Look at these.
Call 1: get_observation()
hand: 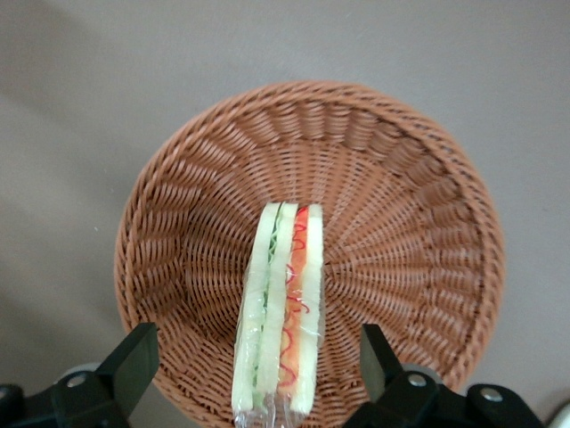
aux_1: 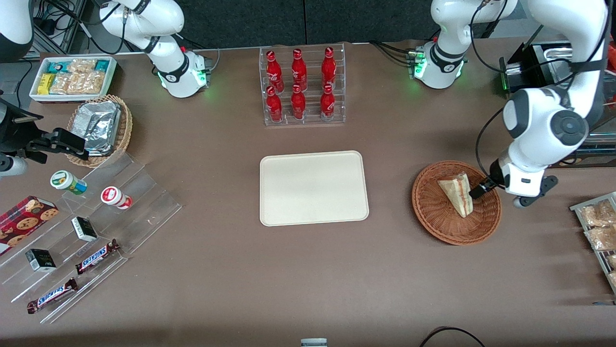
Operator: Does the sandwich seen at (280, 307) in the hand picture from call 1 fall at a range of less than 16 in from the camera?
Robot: Yes.
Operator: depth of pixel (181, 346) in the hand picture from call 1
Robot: 11.5 in.
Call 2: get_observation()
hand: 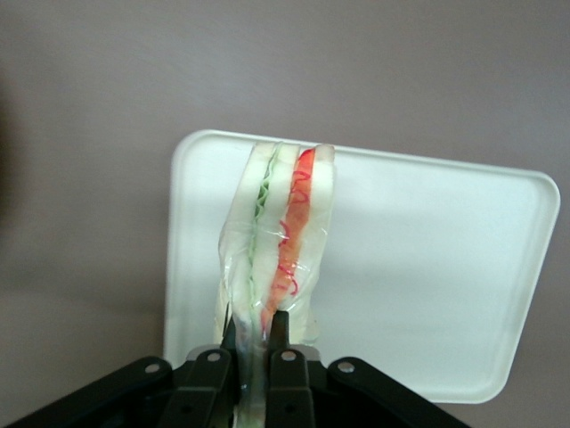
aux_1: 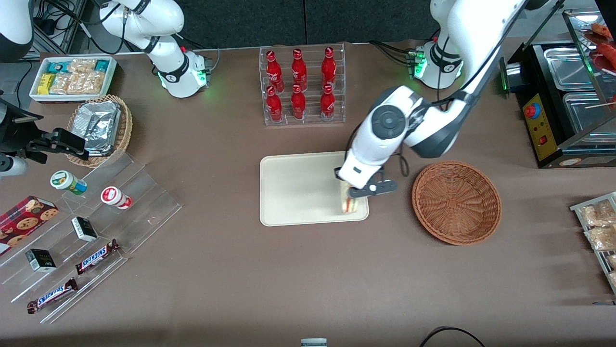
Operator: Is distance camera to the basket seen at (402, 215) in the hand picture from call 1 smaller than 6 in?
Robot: No.
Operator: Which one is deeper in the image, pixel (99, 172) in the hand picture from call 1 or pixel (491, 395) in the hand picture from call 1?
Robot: Pixel (99, 172) in the hand picture from call 1.
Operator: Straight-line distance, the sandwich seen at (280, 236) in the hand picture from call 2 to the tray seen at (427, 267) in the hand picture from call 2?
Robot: 9.4 in.
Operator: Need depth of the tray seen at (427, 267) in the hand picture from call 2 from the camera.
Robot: 14.0 in.
